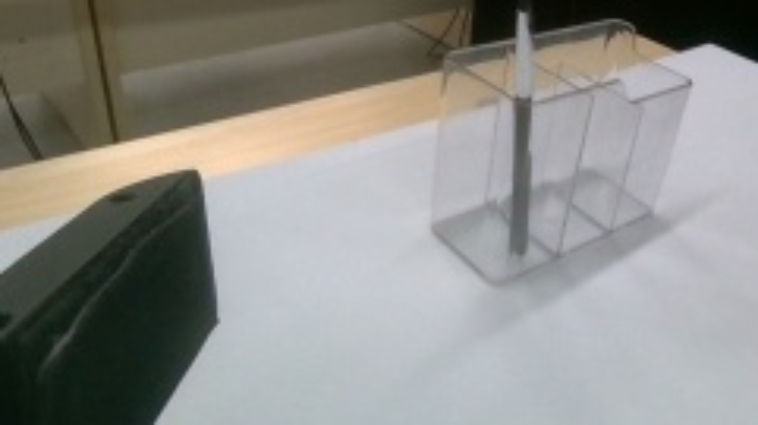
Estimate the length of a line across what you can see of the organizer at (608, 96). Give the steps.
Real size ≈ 13.3 cm
Edge pixels: (434, 174), (678, 125)
Apparent size = √((678 − 434)² + (174 − 125)²) = 249 px
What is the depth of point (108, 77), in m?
1.41
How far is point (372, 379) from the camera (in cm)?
27.7
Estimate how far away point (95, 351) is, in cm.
6.6
